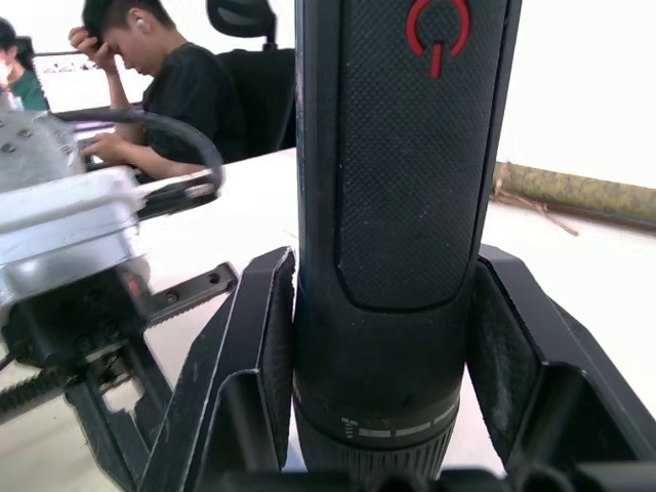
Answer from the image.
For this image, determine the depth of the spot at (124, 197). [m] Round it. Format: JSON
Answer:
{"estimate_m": 0.12}
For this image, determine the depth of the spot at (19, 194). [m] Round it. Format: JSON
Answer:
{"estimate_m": 0.11}
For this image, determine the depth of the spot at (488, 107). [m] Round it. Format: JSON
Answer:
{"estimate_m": 0.06}
